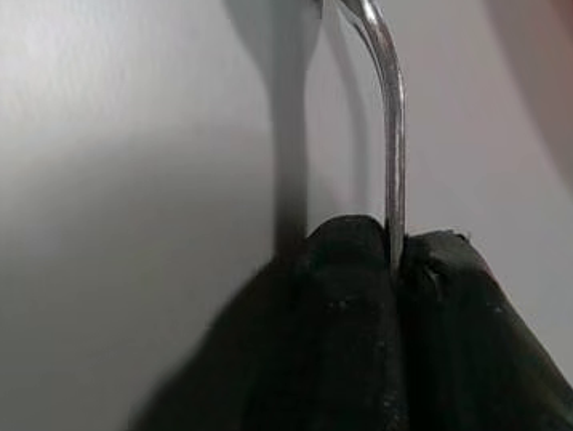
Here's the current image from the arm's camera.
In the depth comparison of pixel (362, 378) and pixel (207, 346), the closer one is pixel (362, 378).
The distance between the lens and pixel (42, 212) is eight centimetres.
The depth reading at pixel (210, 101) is ten centimetres.
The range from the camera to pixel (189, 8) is ten centimetres.
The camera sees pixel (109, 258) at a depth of nine centimetres.
